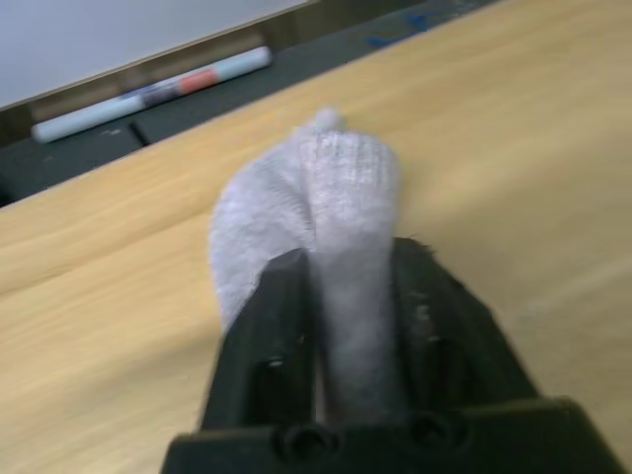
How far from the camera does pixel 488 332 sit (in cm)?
7.0

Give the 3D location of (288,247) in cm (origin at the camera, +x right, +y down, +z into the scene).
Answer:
(-0.8, 0.2, 10.5)

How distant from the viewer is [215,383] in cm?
6.8

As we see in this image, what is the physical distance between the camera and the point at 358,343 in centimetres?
8.4

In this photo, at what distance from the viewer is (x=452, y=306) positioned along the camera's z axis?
0.073 metres

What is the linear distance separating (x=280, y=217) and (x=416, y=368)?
57 mm

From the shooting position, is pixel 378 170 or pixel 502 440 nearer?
pixel 502 440

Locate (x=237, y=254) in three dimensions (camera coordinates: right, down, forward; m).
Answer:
(-0.023, 0.004, 0.111)

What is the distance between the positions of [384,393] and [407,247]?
3.2 centimetres

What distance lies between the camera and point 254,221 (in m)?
0.114

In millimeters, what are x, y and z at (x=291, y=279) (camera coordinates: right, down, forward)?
(-5, 8, 83)

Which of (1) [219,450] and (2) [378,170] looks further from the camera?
(2) [378,170]

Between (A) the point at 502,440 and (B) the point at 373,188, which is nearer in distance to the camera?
(A) the point at 502,440

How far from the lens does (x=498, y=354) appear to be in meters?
0.067

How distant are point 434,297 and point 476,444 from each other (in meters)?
0.028

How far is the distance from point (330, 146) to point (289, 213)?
22 mm

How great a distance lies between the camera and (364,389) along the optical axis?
0.263 ft

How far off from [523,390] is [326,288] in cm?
4.4

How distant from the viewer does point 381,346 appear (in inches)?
3.28

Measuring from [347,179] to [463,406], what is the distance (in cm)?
5.8

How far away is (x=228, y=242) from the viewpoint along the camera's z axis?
113 millimetres
